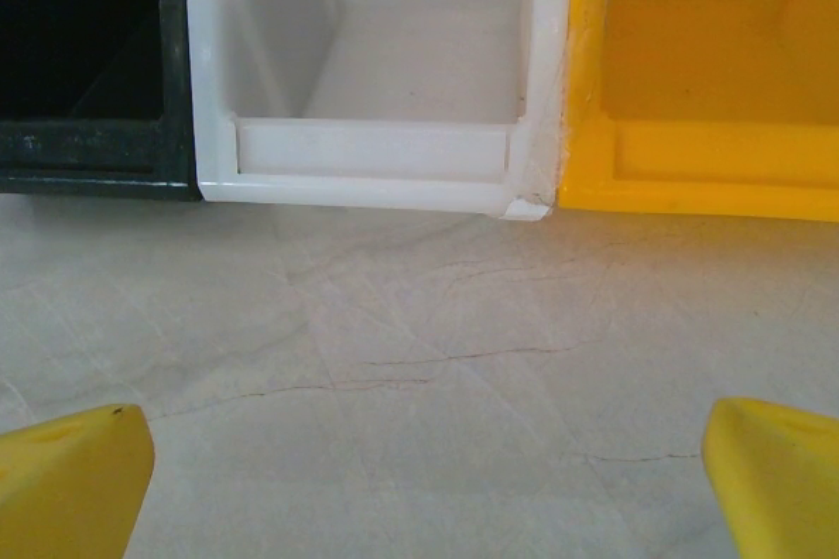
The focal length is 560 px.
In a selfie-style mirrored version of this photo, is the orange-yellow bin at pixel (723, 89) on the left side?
Yes.
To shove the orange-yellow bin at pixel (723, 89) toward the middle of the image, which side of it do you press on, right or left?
Right.
